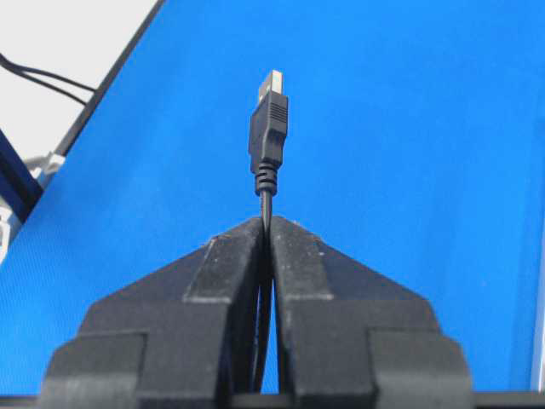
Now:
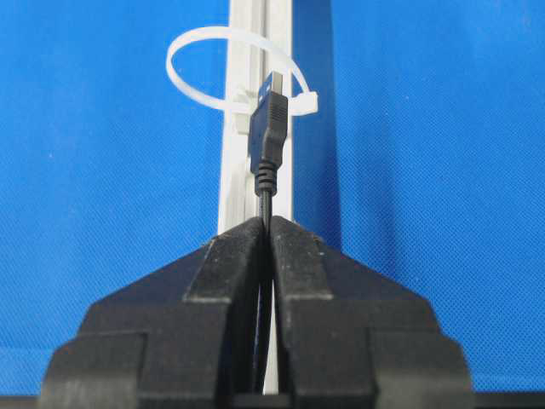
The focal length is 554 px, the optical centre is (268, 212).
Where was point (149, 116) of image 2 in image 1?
[451, 328]
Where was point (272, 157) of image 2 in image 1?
moved
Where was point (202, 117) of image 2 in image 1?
[507, 344]
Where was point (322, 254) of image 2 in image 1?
on the gripper
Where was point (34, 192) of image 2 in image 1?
hidden
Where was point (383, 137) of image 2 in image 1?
out of view
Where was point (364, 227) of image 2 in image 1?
out of view
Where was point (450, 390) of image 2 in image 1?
on the gripper
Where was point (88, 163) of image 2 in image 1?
hidden
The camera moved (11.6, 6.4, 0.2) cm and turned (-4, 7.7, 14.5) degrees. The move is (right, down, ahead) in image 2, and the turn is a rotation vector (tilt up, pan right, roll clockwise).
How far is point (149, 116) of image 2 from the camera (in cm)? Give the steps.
In image 1: (451, 328)
Lens distortion: small
Corrected for the turn = (451, 328) rotated by (4, -7.7, -14.5) degrees = (388, 247)
Parallax in x = 388 - 149 = 239 px
Pixels from centre = 388 - 268 = 120 px
Depth = (focal length * move right - pixels from centre * move ahead) / parallax = (554 * 11.6 - 120 * 0.2) / 239 = (6426.4 - 24) / 239 = 6402.4 / 239 = 26.8 cm
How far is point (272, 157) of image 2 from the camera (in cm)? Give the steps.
In image 1: it moved, so can't triangulate
Estimated depth ~ 14.8 cm
